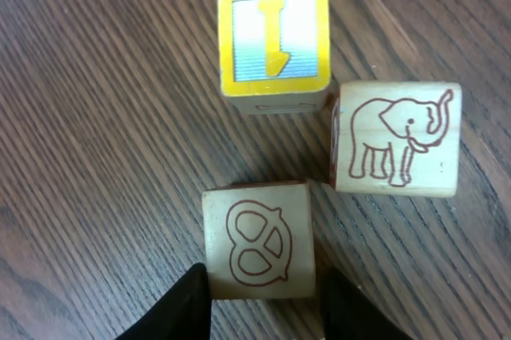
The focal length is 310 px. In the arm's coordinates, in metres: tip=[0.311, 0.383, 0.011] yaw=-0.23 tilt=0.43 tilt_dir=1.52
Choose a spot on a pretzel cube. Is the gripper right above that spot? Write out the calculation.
Pretzel cube: at (256, 240)
Going straight down, the gripper lands at: (272, 281)
Error right in the picture: about -0.003 m
Error up in the picture: about 0.016 m
Picture right, in the arm's axes = (cos(yaw), sin(yaw)) = (cos(-0.23), sin(-0.23)) = (0.974, -0.228)
Picture up, in the arm's axes = (-sin(yaw), cos(yaw)) = (0.228, 0.974)
Move = error right * picture right + error up * picture up = -0.003 * (0.974, -0.228) + 0.016 * (0.228, 0.974) = (0.001, 0.016) m
New position = tip + move = (0.311, 0.383) + (0.001, 0.016) = (0.312, 0.399) m
Length of the move = sqrt(0.001^2 + 0.016^2) = 0.016 m
Lined up (within 0.02 m)? 0.016 < 0.02, so yes
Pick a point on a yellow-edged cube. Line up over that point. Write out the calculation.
Yellow-edged cube: at (275, 47)
Going straight down, the gripper lands at: (272, 281)
Error right in the picture: about 0.002 m
Error up in the picture: about 0.067 m
Picture right, in the arm's axes = (cos(yaw), sin(yaw)) = (cos(-0.23), sin(-0.23)) = (0.974, -0.228)
Picture up, in the arm's axes = (-sin(yaw), cos(yaw)) = (0.228, 0.974)
Move = error right * picture right + error up * picture up = 0.002 * (0.974, -0.228) + 0.067 * (0.228, 0.974) = (0.017, 0.065) m
New position = tip + move = (0.311, 0.383) + (0.017, 0.065) = (0.328, 0.448) m
Length of the move = sqrt(0.017^2 + 0.065^2) = 0.067 m
Lined up before the move (within 0.02 m)? 0.067 >= 0.02, so no
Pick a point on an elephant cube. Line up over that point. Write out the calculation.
Elephant cube: at (396, 137)
Going straight down, the gripper lands at: (272, 281)
Error right in the picture: about 0.033 m
Error up in the picture: about 0.044 m
Picture right, in the arm's axes = (cos(yaw), sin(yaw)) = (cos(-0.23), sin(-0.23)) = (0.974, -0.228)
Picture up, in the arm's axes = (-sin(yaw), cos(yaw)) = (0.228, 0.974)
Move = error right * picture right + error up * picture up = 0.033 * (0.974, -0.228) + 0.044 * (0.228, 0.974) = (0.042, 0.035) m
New position = tip + move = (0.311, 0.383) + (0.042, 0.035) = (0.353, 0.418) m
Length of the move = sqrt(0.042^2 + 0.035^2) = 0.055 m
Lined up before the move (within 0.02 m)? 0.055 >= 0.02, so no
